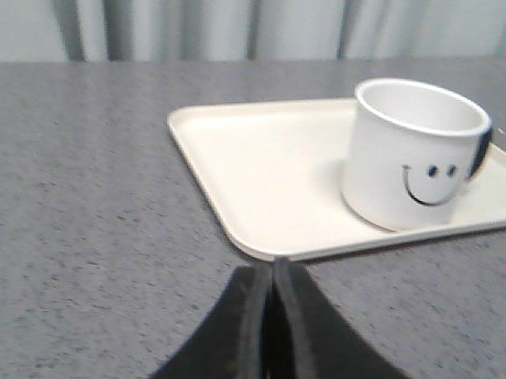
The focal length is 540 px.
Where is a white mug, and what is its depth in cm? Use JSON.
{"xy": [420, 136], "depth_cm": 35.0}
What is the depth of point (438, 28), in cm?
81.1
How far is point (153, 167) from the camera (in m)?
0.437
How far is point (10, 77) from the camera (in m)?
0.547
